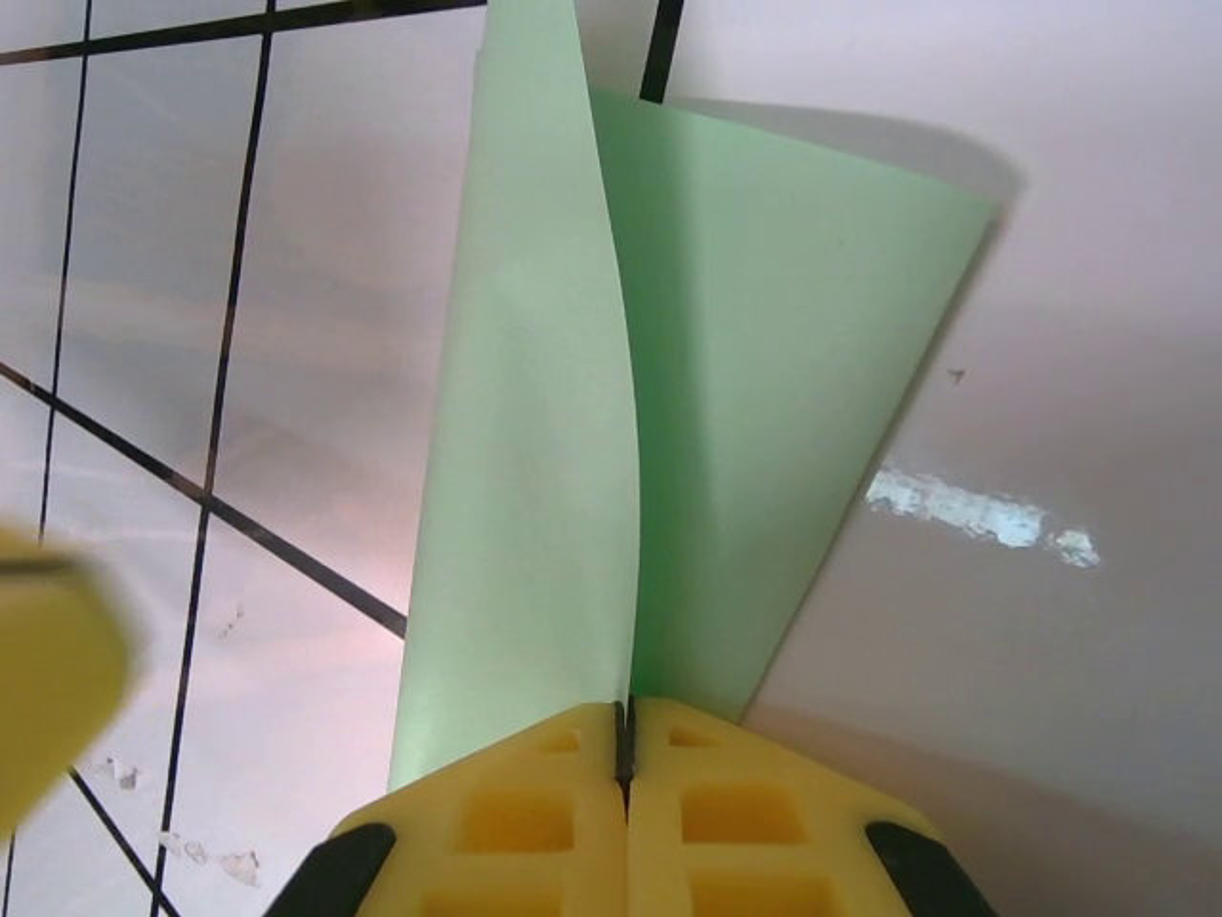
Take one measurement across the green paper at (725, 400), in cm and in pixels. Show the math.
Physical size ≈ 6.5 cm
Endpoints: (646, 693), (796, 142)
Apparent size = sqrt((796 - 646)^2 + (693 - 142)^2) = 571 px
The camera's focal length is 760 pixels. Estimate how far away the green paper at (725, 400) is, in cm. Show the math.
Distance from the camera = focal length * physical size / apparent size = 760 * 6.5 / 571 = 8.7 cm
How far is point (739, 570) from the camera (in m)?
0.085
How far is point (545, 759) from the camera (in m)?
0.075
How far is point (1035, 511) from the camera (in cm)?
7.0
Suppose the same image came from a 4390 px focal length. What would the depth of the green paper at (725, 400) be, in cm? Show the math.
Distance from the camera = focal length * physical size / apparent size = 4390 * 6.5 / 571 = 50.0 cm
